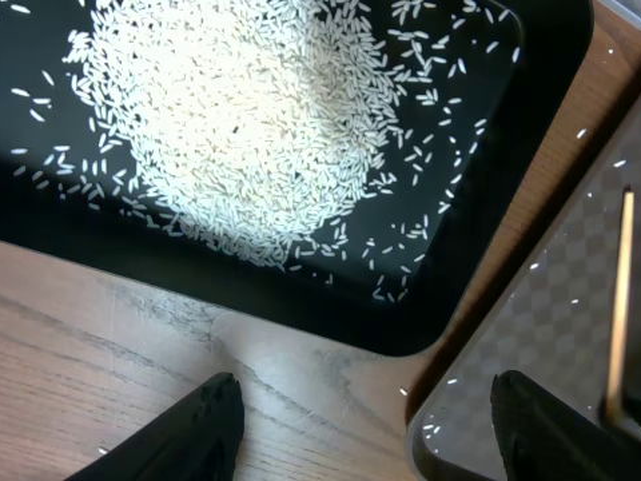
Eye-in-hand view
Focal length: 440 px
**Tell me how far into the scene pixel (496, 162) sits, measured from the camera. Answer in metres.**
0.212 metres

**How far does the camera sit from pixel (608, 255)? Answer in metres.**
0.247 metres

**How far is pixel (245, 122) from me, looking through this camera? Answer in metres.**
0.214 metres

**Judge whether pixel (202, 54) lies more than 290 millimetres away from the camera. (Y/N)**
N

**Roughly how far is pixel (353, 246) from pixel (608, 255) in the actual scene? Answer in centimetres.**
15.7 centimetres

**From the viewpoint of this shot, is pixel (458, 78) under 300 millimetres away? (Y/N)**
Y

